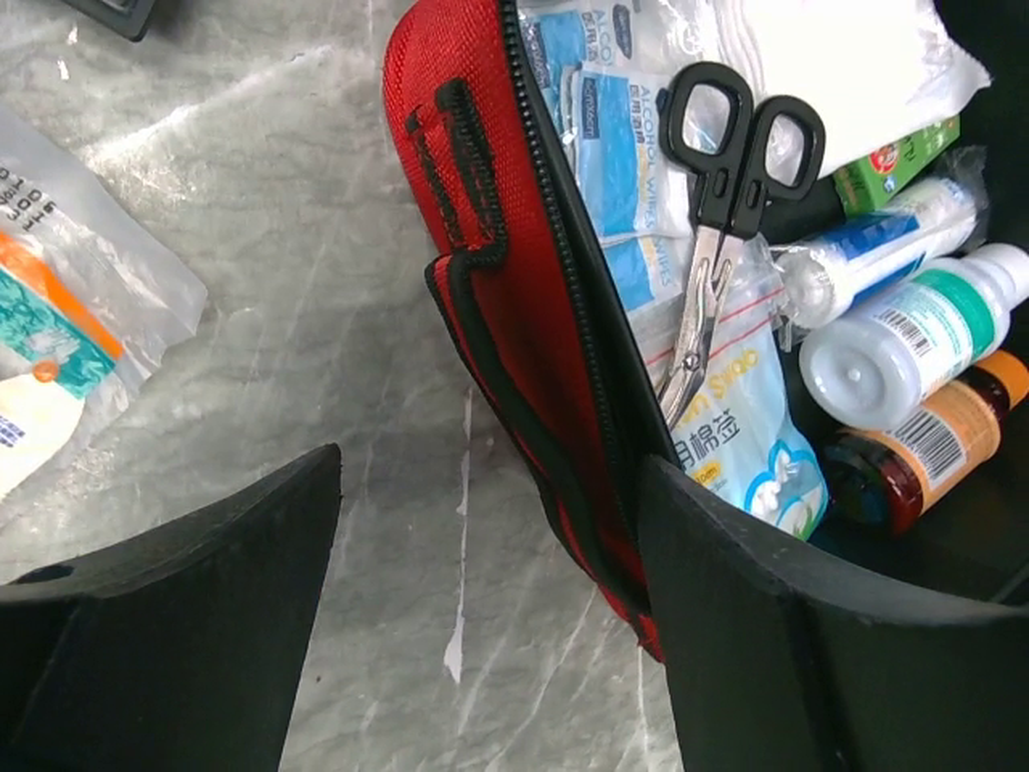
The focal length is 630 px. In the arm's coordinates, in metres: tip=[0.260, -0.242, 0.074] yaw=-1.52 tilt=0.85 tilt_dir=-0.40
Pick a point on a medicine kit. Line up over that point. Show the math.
Medicine kit: at (608, 401)
Where the gripper would land: (410, 420)
Error right in the picture ≈ 0.019 m
Error up in the picture ≈ 0.018 m
Picture right, in the arm's axes = (cos(yaw), sin(yaw)) = (cos(-1.52), sin(-1.52)) = (0.051, -0.999)
Picture up, in the arm's axes = (-sin(yaw), cos(yaw)) = (0.999, 0.051)
Move = error right × picture right + error up × picture up = 0.019 × (0.051, -0.999) + 0.018 × (0.999, 0.051) = (0.019, -0.018) m
New position = tip + move = (0.260, -0.242) + (0.019, -0.018) = (0.279, -0.260) m
Distance to move = √(0.019² + (-0.018)²) = 0.026 m
Lined up to begin with (within 0.02 m)? 0.026 ≥ 0.02, so no
